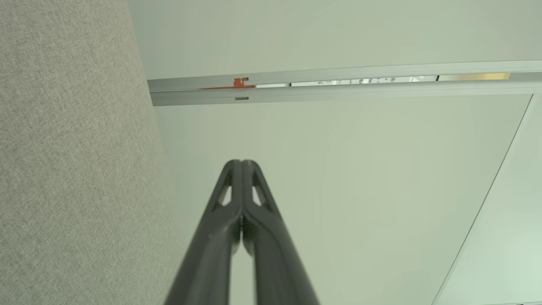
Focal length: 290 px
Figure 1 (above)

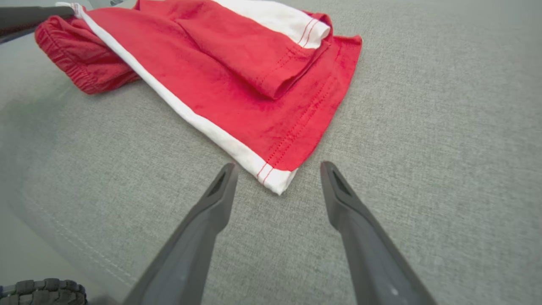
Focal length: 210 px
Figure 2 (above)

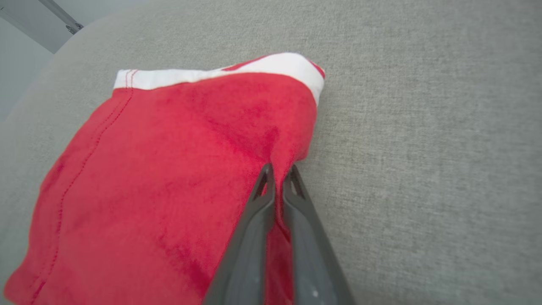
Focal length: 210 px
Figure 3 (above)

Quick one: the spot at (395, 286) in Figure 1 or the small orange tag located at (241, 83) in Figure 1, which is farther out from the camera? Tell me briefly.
The spot at (395, 286) in Figure 1 is further.
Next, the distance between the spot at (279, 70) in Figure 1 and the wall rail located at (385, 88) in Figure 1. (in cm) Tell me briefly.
Straight line: 27.1 cm.
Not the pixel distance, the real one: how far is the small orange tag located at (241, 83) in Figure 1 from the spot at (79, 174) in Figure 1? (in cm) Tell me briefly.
That's roughly 54.4 cm.
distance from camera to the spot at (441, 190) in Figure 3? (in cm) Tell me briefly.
9.7 cm or so.
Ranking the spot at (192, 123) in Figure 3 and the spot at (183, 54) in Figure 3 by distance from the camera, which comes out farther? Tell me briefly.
The spot at (183, 54) in Figure 3, I'd say.
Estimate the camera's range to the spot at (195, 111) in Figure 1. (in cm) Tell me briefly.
It's roughly 74.4 cm from the lens.
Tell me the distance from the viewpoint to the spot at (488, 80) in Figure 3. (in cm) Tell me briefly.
11.0 cm, roughly.
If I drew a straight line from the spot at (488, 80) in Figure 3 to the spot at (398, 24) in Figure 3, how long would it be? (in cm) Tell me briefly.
I'd say 6.9 cm.
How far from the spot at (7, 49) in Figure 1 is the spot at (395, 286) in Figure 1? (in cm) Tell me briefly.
roughly 136.5 cm
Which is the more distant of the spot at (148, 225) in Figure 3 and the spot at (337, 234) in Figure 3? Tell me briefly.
I'd go with the spot at (148, 225) in Figure 3.
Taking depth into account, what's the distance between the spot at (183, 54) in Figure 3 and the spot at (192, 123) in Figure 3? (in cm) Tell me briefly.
It's about 10.6 cm.
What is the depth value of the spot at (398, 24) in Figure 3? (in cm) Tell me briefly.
Roughly 14.6 cm from the viewpoint.
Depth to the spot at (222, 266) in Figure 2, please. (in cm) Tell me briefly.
The camera is 11.1 cm from the spot at (222, 266) in Figure 2.
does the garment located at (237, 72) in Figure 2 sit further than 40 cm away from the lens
no
